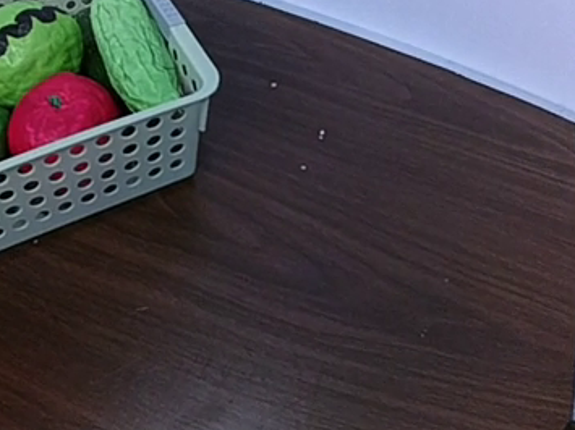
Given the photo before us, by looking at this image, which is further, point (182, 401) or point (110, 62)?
point (110, 62)

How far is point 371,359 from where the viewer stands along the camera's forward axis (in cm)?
30.8

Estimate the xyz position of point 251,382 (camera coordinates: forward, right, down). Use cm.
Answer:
(29.1, -2.0, 9.1)

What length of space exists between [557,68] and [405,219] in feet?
0.771

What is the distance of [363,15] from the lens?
19.20 inches

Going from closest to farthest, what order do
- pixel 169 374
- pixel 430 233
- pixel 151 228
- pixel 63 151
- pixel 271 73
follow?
pixel 63 151
pixel 169 374
pixel 151 228
pixel 430 233
pixel 271 73

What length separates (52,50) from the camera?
31.3 centimetres

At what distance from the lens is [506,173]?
40.6 cm

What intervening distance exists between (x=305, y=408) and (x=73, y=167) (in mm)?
179

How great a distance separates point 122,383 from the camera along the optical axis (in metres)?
0.278

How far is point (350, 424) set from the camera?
285mm

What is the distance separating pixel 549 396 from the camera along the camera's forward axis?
0.307 m

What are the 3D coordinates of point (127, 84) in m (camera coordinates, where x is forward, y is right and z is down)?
(0.299, -0.092, -0.073)

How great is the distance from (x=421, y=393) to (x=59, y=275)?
22.1 cm

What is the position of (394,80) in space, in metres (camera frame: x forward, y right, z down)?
(0.445, 0.089, -0.113)

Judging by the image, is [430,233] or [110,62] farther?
[430,233]

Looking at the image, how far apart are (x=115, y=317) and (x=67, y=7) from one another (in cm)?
26.5

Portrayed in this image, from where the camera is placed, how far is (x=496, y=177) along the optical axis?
403 millimetres

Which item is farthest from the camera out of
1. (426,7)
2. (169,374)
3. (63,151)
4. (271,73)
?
(426,7)

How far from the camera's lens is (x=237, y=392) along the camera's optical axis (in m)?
0.286

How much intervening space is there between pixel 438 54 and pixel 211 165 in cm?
25.7

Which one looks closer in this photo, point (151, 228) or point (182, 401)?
point (182, 401)

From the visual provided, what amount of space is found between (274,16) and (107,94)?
214mm
